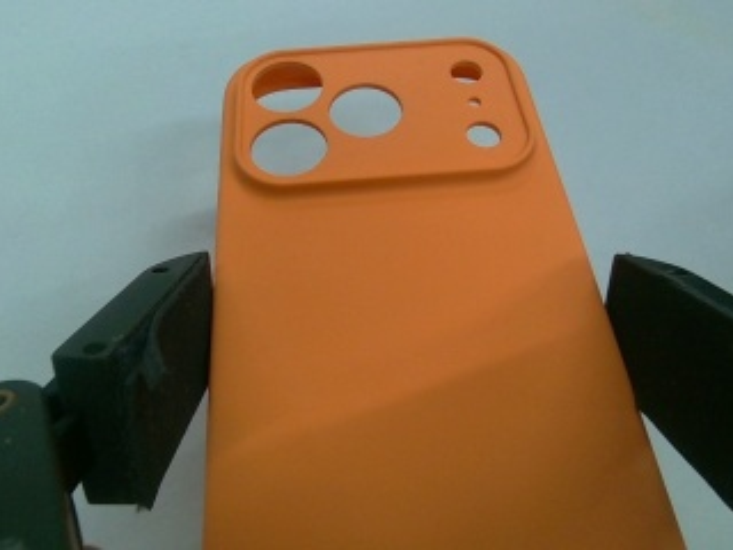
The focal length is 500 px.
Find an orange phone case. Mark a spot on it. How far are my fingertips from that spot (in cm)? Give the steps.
Where the fingertips would meet: at (402, 303), depth ≈ 11.2 cm
Orange phone case: at (427, 420), depth ≈ 7.5 cm
Forward = object depth - fingertip depth = 7.5 - 11.2 = -3.7 cm
Right of the fingertips ≈ 0.0 cm
Down from the fingertips ≈ 1.6 cm
Straight-line distance = sqrt(forward^2 + right^2 + down^2) = sqrt((-3.7)^2 + 0.0^2 + 1.6^2) = 4.0 cm
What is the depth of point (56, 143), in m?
0.156
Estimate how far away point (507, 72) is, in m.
0.108
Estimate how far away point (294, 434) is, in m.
0.075
